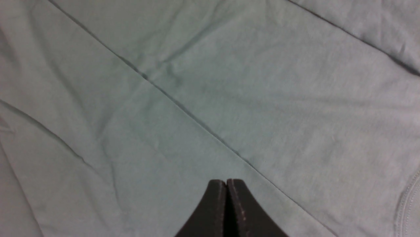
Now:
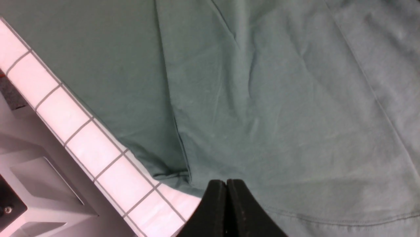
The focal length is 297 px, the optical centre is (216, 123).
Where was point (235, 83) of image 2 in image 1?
[103, 203]
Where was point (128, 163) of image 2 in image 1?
out of view
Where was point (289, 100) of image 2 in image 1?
[162, 199]
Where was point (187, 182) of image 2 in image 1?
out of view
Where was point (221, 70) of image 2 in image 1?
[86, 195]
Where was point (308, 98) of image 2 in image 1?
[179, 189]
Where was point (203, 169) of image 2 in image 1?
out of view
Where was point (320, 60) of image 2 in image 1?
[175, 146]
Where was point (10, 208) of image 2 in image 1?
out of view
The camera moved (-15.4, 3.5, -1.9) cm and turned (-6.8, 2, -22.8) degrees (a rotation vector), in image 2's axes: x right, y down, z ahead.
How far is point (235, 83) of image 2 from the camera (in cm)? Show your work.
In image 1: (103, 203)
Lens distortion: small
Without the rotation = (103, 203) rotated by (6.8, -2, 22.8) degrees = (78, 116)
Parallax in x = 78 − 235 = -157 px
Pixels from centre = 78 − 216 = -138 px
Depth = (focal length × move right − pixels from centre × move ahead) ÷ parallax = (297 × (-15.4) − (-138) × (-1.9)) ÷ (-157) = (-4573.8 − 262.2) ÷ (-157) = -4836 ÷ (-157) = 30.8 cm
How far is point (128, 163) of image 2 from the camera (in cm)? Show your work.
In image 1: out of view, so can't triangulate
Estimated depth ≈ 31.9 cm
